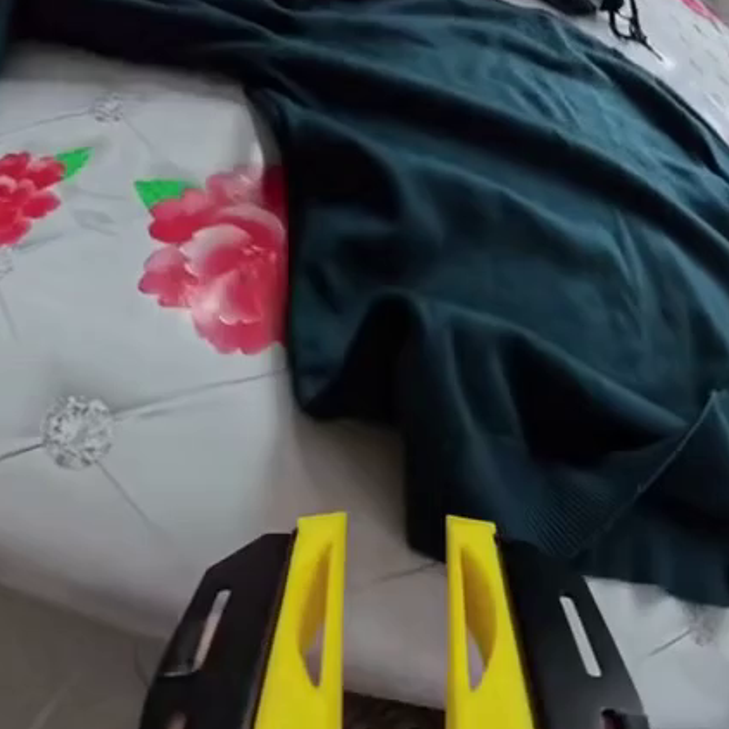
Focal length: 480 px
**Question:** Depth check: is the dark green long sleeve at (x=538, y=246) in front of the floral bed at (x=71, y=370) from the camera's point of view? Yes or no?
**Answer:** No.

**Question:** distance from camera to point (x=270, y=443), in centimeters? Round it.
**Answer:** Its depth is about 26 centimeters.

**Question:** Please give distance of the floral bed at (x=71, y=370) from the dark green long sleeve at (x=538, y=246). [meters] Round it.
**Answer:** Roughly 0.34 meters in a straight line.

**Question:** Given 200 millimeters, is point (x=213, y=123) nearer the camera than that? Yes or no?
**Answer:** No.

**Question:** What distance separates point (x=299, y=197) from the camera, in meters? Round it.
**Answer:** 0.34 meters.

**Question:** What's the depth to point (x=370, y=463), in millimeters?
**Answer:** I'd say 271 millimeters.

